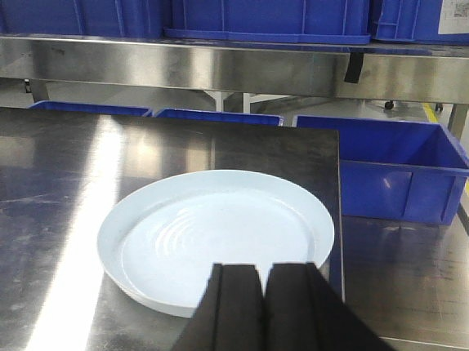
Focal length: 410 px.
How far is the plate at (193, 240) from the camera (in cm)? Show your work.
Physical size ≈ 18.1 cm
Edge pixels: (108, 274), (311, 195)
Size in the image = sqrt((311 - 108)^2 + (274 - 195)^2) = 218 px
Distance from the camera = focal length * physical size / size in the image = 410 * 18.1 / 218 = 34.0 cm
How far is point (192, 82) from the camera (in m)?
0.57
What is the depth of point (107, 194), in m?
0.41
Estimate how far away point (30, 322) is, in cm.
26.5
